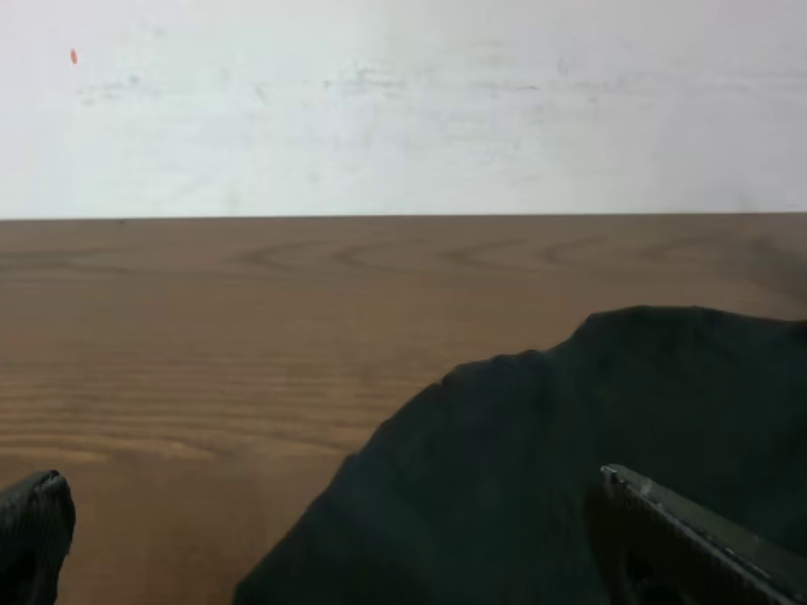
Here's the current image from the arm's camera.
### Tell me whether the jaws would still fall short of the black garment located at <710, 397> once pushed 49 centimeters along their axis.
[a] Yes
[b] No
b

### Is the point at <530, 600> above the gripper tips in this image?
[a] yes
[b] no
b

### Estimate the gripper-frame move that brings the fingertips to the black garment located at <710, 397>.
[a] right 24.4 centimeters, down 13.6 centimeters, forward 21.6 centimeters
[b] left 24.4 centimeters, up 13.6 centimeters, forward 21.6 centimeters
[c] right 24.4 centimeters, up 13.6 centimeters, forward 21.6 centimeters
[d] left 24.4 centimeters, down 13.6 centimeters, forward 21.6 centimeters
a

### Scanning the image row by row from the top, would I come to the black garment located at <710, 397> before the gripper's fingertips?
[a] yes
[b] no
a

